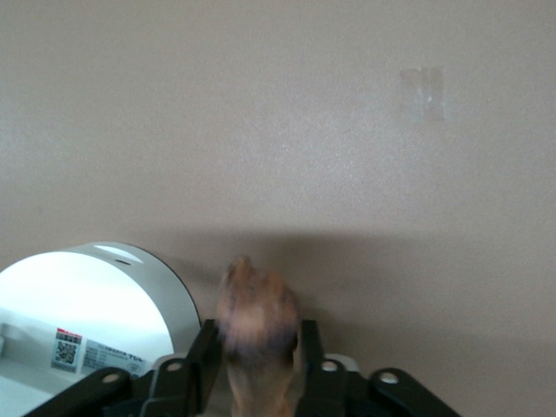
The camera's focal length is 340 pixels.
> For my depth test, please say which of pixel <473, 45> and the lion statue at <255, 334> is the farther object.
pixel <473, 45>
> What is the depth value of pixel <279, 128>? Give it in cm. Number only.
18.7
> Estimate depth: pixel <148, 223>. Give it in cm. Number only.
19.7
